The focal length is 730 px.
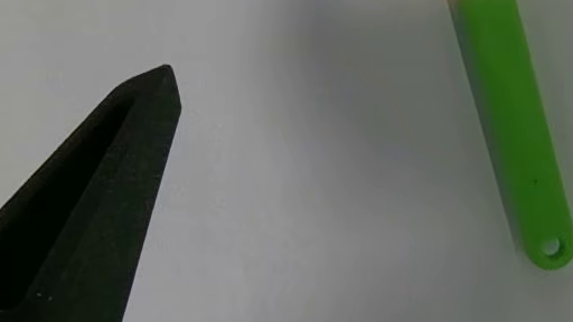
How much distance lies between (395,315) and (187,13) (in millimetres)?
102

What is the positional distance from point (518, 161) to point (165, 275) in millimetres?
102

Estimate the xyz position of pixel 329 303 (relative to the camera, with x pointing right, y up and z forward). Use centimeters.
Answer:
(1.3, -4.0, 20.5)

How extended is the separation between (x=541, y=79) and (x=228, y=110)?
0.087 meters

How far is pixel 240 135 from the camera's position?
20.5 cm

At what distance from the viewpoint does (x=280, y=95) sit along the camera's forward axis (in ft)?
0.665

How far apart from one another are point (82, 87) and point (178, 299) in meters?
0.064

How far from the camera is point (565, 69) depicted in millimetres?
193

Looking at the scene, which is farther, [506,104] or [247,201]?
[247,201]

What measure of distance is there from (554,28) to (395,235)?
0.073 metres

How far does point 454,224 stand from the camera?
0.655 feet

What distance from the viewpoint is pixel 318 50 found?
20.1 cm

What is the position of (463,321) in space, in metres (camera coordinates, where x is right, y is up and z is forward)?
(0.050, -0.045, 0.201)

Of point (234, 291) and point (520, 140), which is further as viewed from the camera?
point (234, 291)

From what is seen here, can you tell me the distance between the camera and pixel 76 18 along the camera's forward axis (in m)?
0.207

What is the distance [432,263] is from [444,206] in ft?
0.054

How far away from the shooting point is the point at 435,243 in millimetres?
201

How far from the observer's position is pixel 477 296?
0.657 feet

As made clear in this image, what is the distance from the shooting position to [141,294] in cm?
21.1

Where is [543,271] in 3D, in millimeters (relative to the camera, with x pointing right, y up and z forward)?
(72, -31, 198)
